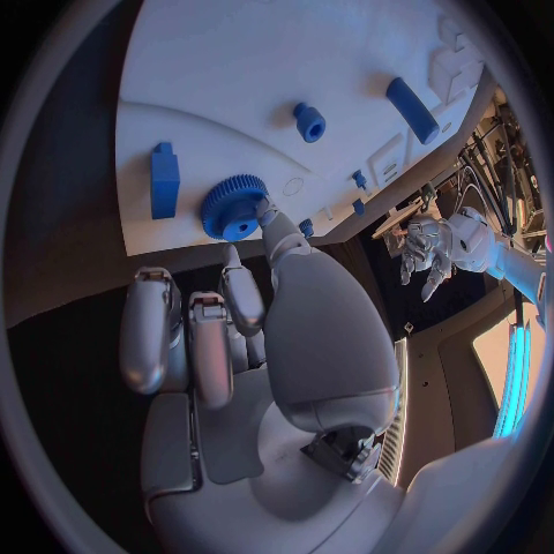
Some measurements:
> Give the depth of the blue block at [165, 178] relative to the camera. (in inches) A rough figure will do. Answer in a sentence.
The distance from the camera to the blue block at [165, 178] is 2in.
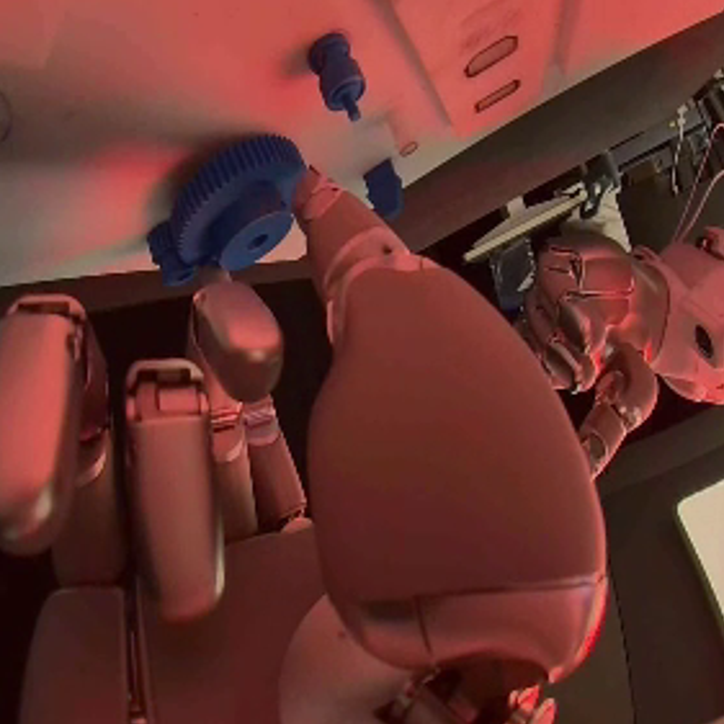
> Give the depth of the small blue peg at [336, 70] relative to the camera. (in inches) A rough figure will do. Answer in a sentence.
The distance from the camera to the small blue peg at [336, 70] is 3in.
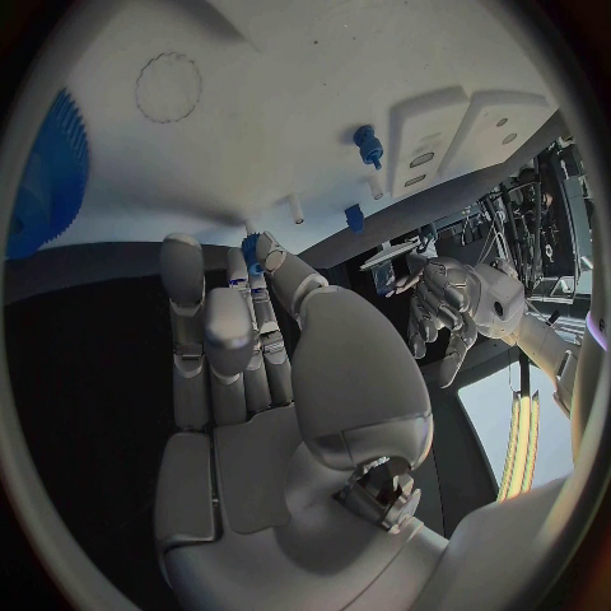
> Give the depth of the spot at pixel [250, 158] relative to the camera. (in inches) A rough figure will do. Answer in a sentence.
The distance from the camera to the spot at pixel [250, 158] is 3in.
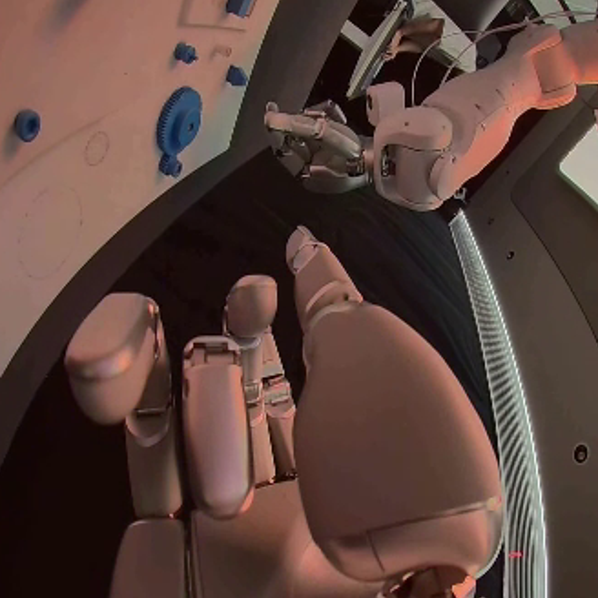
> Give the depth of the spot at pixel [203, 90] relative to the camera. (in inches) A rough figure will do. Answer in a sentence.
The distance from the camera to the spot at pixel [203, 90] is 9in.
